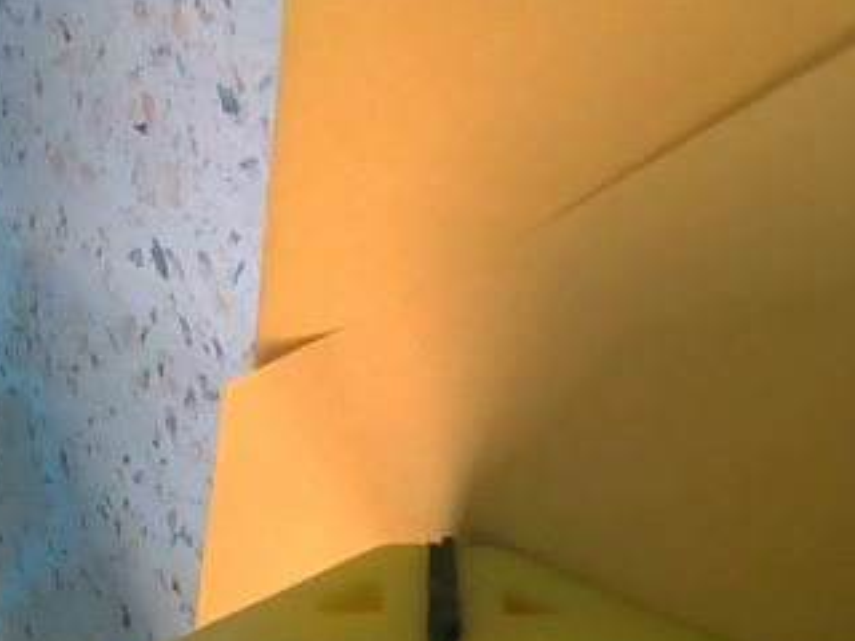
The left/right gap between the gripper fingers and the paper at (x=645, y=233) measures 0.013 m to the right.
